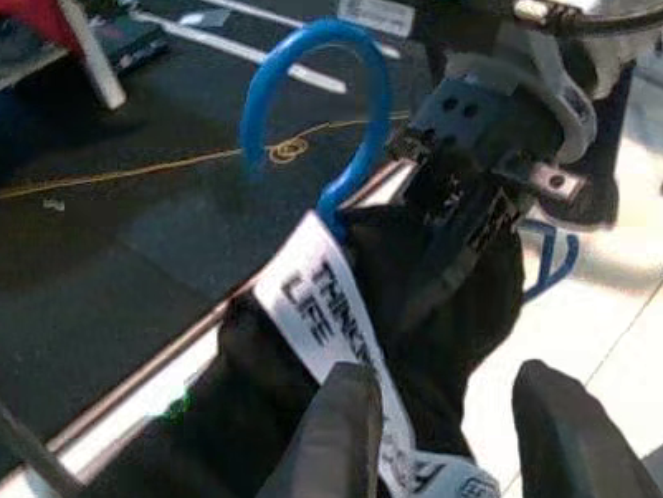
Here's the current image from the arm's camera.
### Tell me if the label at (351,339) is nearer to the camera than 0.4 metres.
yep

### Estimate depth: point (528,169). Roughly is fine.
0.25 metres

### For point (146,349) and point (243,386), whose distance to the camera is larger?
point (146,349)

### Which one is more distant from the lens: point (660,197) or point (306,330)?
point (660,197)

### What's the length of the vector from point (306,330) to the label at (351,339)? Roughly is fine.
0.02 metres

